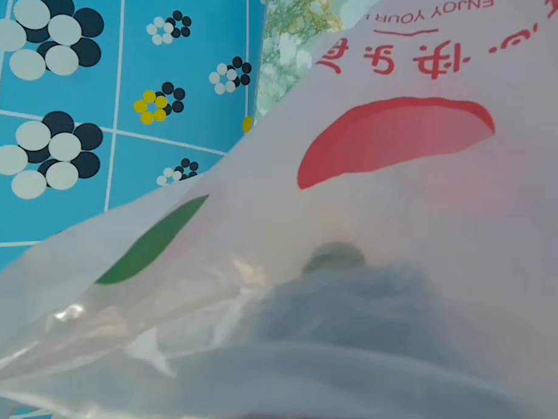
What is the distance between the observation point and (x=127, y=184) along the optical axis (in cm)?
63.6

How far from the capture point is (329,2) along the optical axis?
0.446 m

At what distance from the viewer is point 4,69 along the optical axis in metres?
0.531

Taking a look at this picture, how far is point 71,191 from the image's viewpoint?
604 mm

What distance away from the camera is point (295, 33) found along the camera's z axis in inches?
20.09

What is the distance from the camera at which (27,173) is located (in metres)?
0.574

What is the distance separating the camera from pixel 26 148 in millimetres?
565

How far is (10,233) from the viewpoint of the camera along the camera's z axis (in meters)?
0.586
